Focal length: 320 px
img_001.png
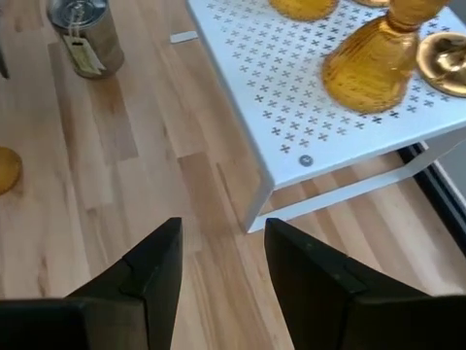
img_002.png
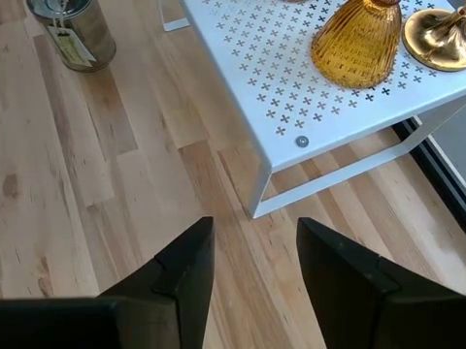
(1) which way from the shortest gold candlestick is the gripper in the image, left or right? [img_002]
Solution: left
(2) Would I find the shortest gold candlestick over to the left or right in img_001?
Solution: right
